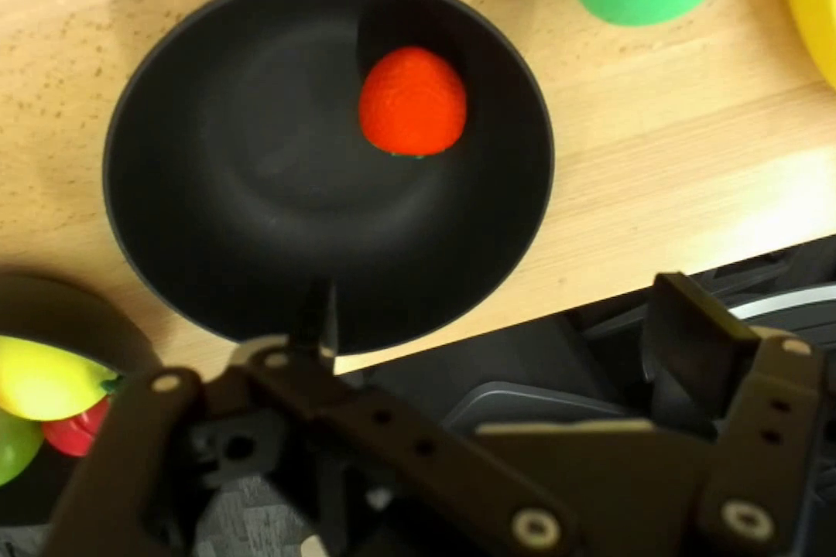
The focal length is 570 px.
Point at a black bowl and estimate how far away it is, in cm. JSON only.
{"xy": [262, 203], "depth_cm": 28.3}
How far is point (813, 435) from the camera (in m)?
0.085
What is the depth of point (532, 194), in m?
0.238
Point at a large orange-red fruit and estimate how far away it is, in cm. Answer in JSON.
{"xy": [412, 97], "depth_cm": 22.2}
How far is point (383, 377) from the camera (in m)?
1.322
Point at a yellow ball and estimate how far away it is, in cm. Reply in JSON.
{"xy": [41, 381], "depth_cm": 26.2}
